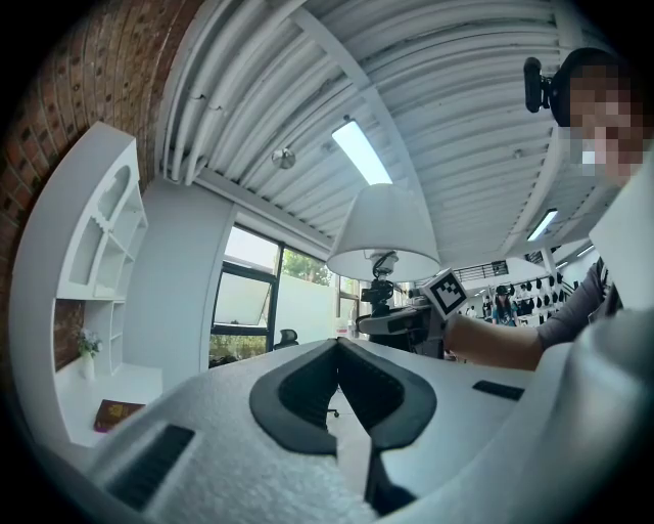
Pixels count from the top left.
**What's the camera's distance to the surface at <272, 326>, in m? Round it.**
2.23 metres

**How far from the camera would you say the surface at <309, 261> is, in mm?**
3144 millimetres

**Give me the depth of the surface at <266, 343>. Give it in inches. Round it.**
83 inches

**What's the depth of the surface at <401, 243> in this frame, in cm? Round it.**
20 centimetres

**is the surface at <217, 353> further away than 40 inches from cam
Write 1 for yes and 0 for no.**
1

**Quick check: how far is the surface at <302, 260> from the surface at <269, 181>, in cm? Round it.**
161 centimetres

